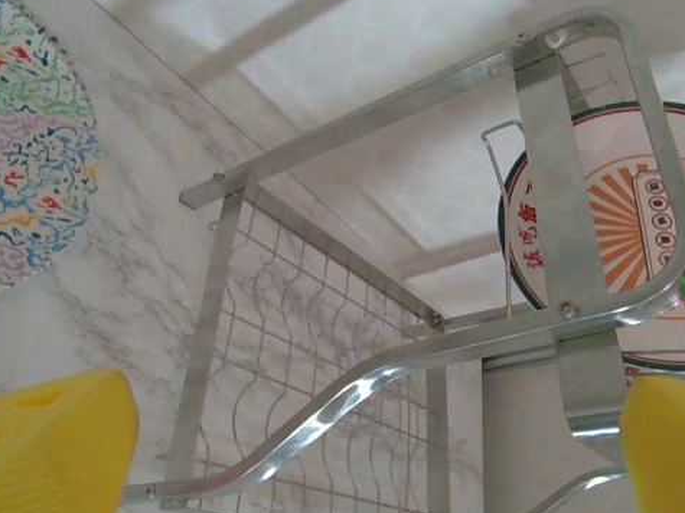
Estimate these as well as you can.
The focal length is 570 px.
Say the depth of the spot at pixel <659, 247>.
A) 6.2 inches
B) 12.8 inches
B) 12.8 inches
Can you tell how far the spot at pixel <116, 267> is from the camera?
A) 39.6 inches
B) 27.2 inches
C) 18.7 inches
D) 57.7 inches
C) 18.7 inches
How far apart are the spot at pixel <292, 314> and the spot at pixel <504, 430> in real space, point to point?
A) 10.6 inches
B) 20.1 inches
B) 20.1 inches
Report the depth value at the spot at pixel <307, 127>.
A) 24.6 inches
B) 12.4 inches
A) 24.6 inches
Looking at this photo, what's the depth of the spot at pixel <504, 430>?
A) 37.2 inches
B) 111.4 inches
C) 192.9 inches
D) 64.4 inches
A) 37.2 inches
What's the z-distance of the spot at pixel <674, 23> from the camera?
A) 33.4 inches
B) 17.8 inches
B) 17.8 inches
is the spot at pixel <292, 314> behind the spot at pixel <626, 104> depth-wise
A) Yes
B) No
A) Yes
